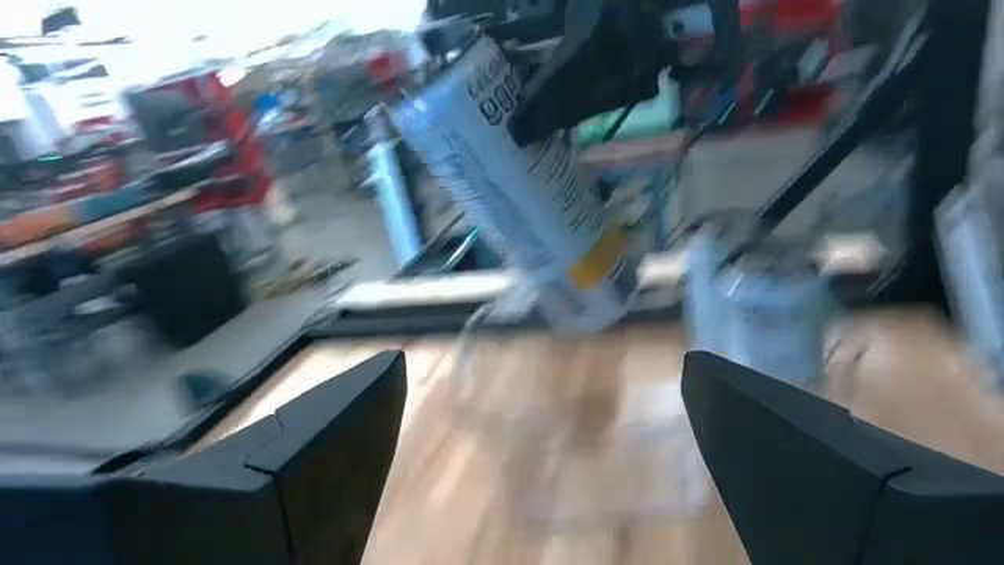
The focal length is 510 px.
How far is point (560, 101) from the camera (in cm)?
23.0
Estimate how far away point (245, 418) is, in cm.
56.5
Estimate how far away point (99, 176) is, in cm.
346.4
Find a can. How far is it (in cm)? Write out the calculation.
Pixel: (513, 185)
Edge pixels: (435, 72), (625, 312)
Span in the image = sqrt((625 - 435)**2 + (312 - 72)**2) = 306 px
Physical span ~ 15.2 cm
Depth = focal length * physical span / span in the image = 510 * 15.2 / 306 = 25.3 cm
